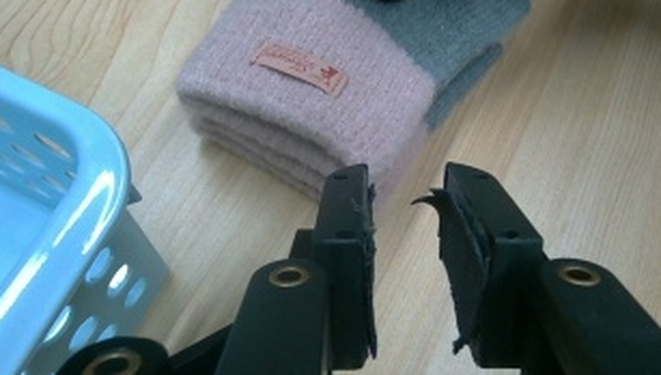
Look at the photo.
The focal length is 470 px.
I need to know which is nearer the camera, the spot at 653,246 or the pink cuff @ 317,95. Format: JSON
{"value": "pink cuff @ 317,95"}
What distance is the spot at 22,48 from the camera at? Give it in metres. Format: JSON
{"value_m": 0.203}
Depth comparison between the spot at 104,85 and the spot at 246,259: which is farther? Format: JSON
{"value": "spot at 104,85"}
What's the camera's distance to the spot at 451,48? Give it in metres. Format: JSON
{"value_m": 0.178}
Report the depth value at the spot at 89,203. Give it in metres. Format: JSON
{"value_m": 0.090}
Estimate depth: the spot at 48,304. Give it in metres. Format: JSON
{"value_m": 0.083}
